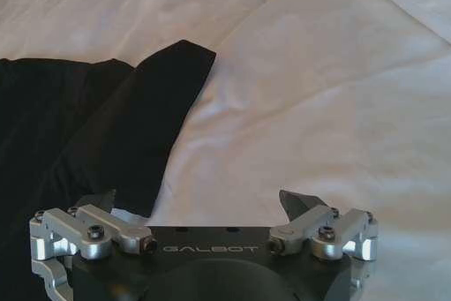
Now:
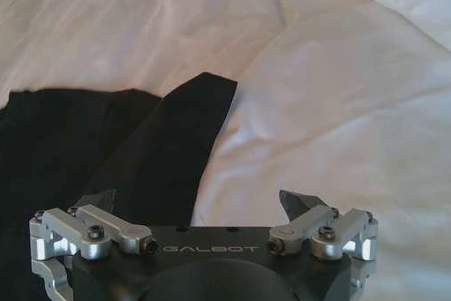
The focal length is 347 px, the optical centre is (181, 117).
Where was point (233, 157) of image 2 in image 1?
[206, 126]
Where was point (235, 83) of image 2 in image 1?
[214, 54]
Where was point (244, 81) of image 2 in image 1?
[220, 53]
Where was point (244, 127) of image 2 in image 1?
[218, 97]
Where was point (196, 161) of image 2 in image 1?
[168, 130]
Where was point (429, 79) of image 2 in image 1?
[403, 51]
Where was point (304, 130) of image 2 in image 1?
[277, 100]
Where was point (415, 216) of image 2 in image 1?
[382, 181]
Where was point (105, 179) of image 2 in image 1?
[75, 148]
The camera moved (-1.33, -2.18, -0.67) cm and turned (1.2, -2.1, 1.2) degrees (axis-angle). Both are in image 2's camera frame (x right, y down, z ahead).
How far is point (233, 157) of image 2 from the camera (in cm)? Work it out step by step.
In image 1: (206, 126)
Lens distortion: small
Corrected for the turn = (206, 126) rotated by (-1.2, 2.1, -1.2) degrees = (219, 133)
Shift in y = 133 − 157 = -24 px
Pixels from centre = 133 − 117 = 16 px
Depth = (focal length × move down − pixels from centre × move ahead) ÷ shift = (347 × (-2.18) − 16 × (-0.67)) ÷ (-24) = (-756.46 − (-10.72)) ÷ (-24) = -745.74 ÷ (-24) = 31.1 cm
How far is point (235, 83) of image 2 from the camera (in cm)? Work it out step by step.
In image 1: (214, 54)
Lens distortion: small
Corrected for the turn = (214, 54) rotated by (-1.2, 2.1, -1.2) degrees = (225, 60)
Shift in y = 60 − 83 = -23 px
Pixels from centre = 60 − 117 = -57 px
Depth = (focal length × move down − pixels from centre × move ahead) ÷ shift = (347 × (-2.18) − (-57) × (-0.67)) ÷ (-23) = (-756.46 − 38.19) ÷ (-23) = -794.65 ÷ (-23) = 34.5 cm
